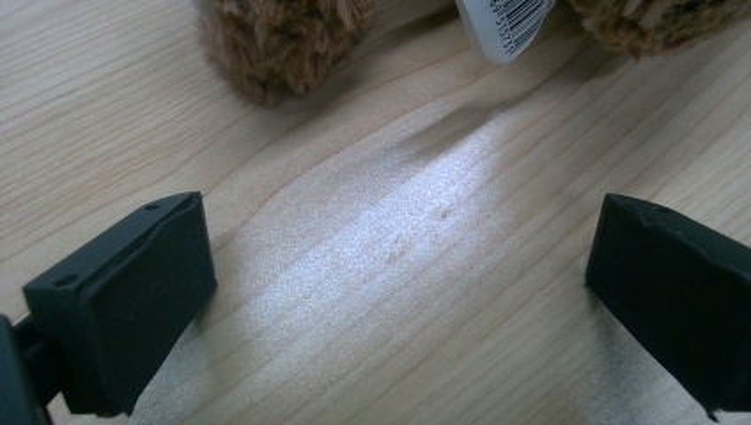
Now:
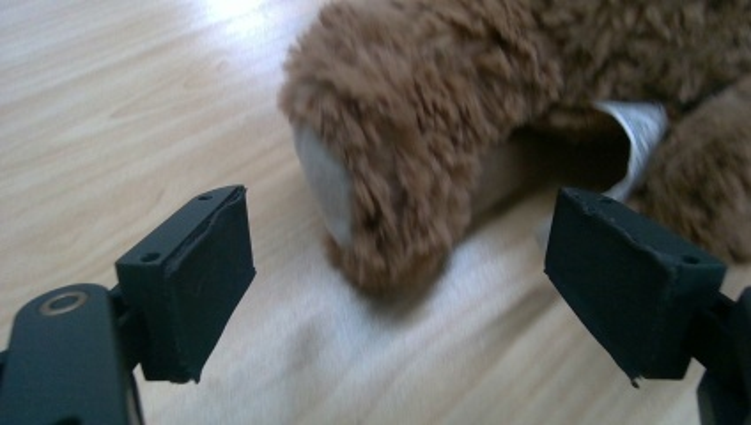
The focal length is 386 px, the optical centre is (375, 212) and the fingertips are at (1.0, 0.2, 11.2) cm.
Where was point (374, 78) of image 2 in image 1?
out of view
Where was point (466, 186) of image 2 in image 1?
out of view
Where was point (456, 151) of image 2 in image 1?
out of view
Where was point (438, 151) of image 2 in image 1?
out of view
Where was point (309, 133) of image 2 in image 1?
out of view
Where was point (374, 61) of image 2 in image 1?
out of view
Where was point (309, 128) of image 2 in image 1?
out of view
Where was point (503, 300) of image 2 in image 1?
[424, 116]
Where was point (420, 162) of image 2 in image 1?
out of view
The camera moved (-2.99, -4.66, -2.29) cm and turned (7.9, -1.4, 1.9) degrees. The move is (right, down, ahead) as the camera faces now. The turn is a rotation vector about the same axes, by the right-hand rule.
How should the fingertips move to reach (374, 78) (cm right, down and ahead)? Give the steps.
In image 1: out of view, so can't triangulate
Depth by eye ≈ 11.9 cm
Right of the camera = (x - centre x) * depth / focal length = (374 - 375) * 11.9 / 386 = 0.0 cm
Down from the camera = (y - centre y) * depth / focal length = (78 - 212) * 11.9 / 386 = -4.1 cm
From the fingertips = (right, down, depth) - fingertips = (0.0, -4.1, 11.9) - (1.0, 0.2, 11.2) = (-1.0, -4.3, 0.7) cm
Would the fingertips close on that exact spot? no
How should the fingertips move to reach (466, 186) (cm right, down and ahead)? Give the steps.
In image 1: out of view, so can't triangulate
Depth by eye ≈ 13.6 cm
Right of the camera = (x - centre x) * depth / focal length = (466 - 375) * 13.6 / 386 = 3.2 cm
Down from the camera = (y - centre y) * depth / focal length = (186 - 212) * 13.6 / 386 = -0.9 cm
From the fingertips = (right, down, depth) - fingertips = (3.2, -0.9, 13.6) - (1.0, 0.2, 11.2) = (2.2, -1.1, 2.4) cm
Would the fingertips close on that exact spot? no
